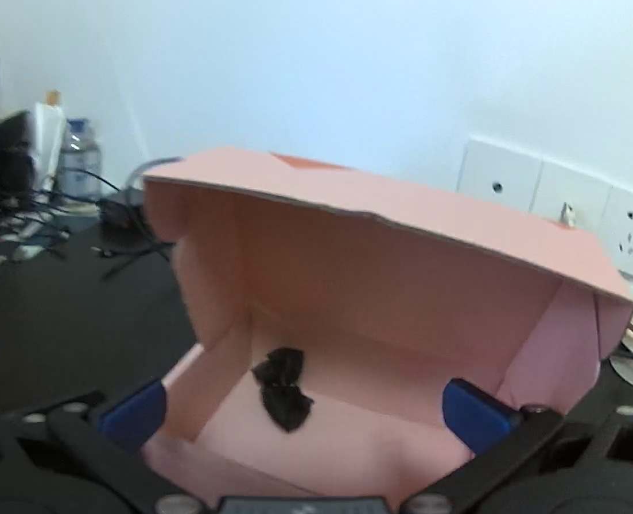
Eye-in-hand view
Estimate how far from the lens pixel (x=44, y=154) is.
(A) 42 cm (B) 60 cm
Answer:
(B)
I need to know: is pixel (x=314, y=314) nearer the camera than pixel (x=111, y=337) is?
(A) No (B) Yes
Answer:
(B)
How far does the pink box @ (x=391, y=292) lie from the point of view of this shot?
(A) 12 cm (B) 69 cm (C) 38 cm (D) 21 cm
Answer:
(D)
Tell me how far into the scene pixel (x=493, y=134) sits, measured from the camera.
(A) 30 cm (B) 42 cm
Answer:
(B)
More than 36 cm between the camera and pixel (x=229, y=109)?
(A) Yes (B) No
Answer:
(A)
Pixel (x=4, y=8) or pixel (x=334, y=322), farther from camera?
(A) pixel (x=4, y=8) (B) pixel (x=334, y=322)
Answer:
(A)
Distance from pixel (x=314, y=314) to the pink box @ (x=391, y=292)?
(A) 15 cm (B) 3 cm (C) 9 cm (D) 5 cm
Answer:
(D)
